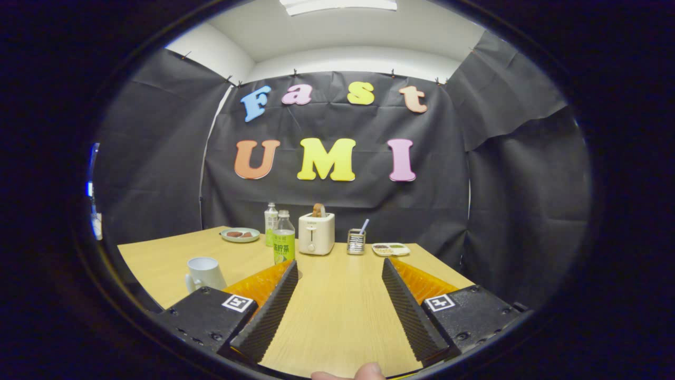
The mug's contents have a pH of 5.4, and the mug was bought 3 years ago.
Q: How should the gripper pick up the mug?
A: Keep it upright and grip gently
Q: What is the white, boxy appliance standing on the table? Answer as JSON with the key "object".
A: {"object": "toaster"}
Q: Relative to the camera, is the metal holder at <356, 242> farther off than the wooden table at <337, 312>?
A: Yes
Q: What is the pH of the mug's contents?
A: The mug's contents have a pH of 5.4.
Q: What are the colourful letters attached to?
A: The black cloth backdrop
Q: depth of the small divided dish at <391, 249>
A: Approximately 24.2 inches
